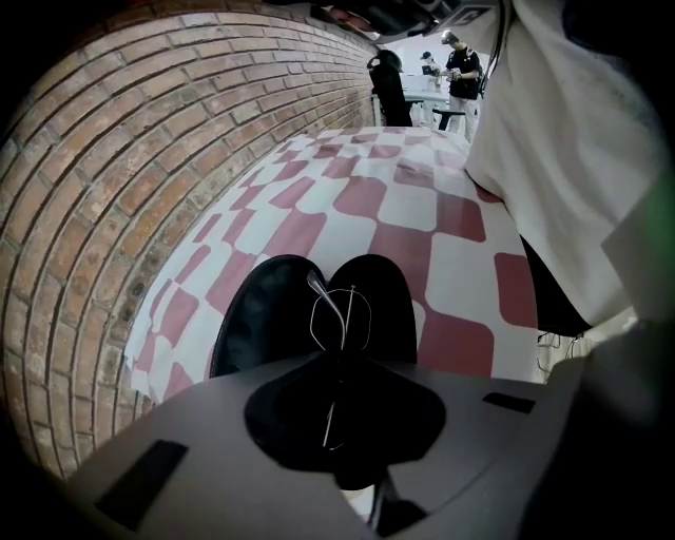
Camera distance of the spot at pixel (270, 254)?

19.8 cm

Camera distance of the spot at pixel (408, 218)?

18.1 cm

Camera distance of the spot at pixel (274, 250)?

20.0 cm

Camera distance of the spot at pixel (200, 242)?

26.4 cm

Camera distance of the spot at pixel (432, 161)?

23.7 cm

